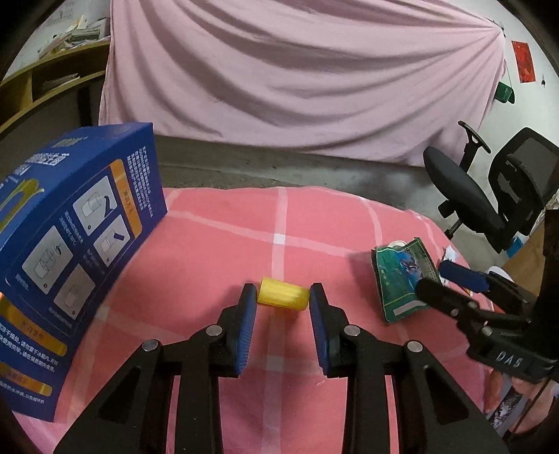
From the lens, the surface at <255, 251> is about 159 mm away.
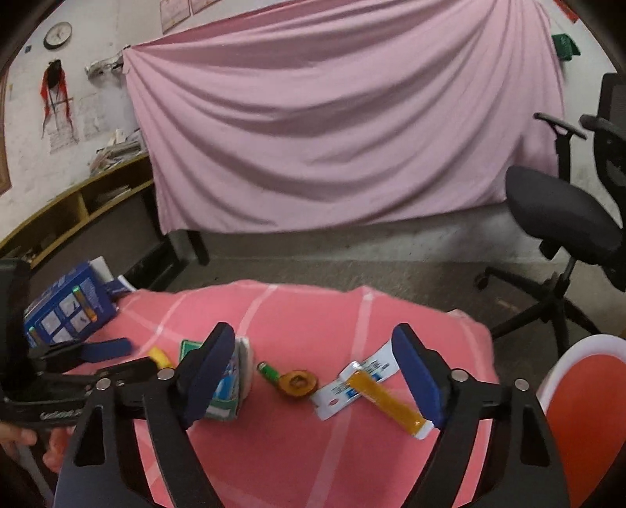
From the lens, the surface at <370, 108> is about 669 mm away.
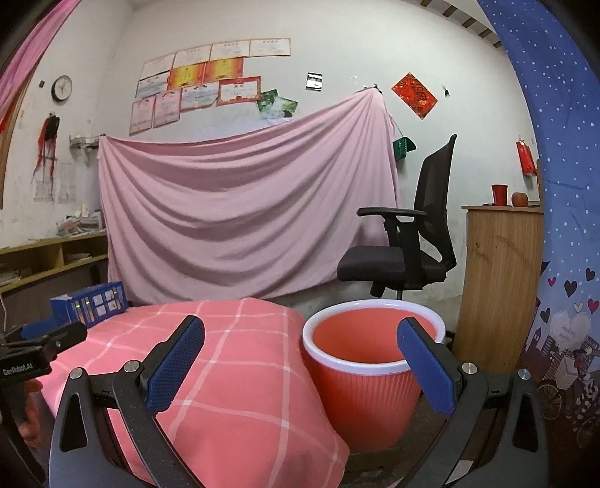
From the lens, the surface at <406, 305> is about 481 mm away.
